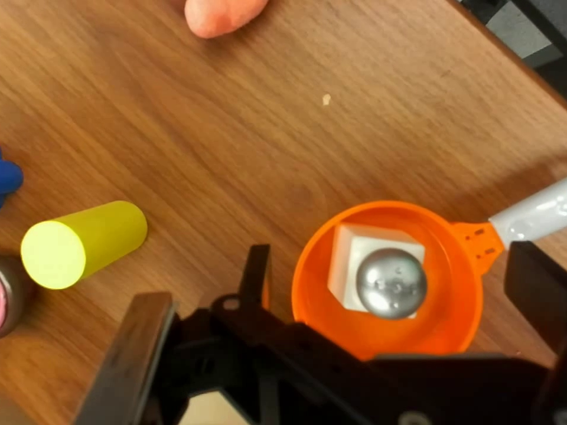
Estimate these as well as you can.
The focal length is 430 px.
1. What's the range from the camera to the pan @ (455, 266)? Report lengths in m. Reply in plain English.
Relative to the camera, the pan @ (455, 266) sits at a depth of 0.212 m.
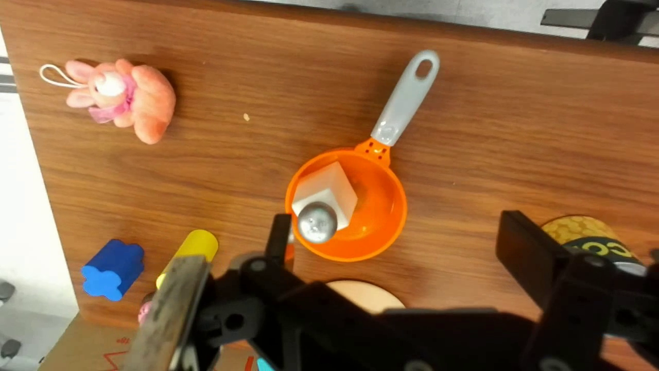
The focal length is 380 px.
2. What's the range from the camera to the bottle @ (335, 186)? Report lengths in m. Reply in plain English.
Relative to the camera, the bottle @ (335, 186) sits at a depth of 0.256 m.
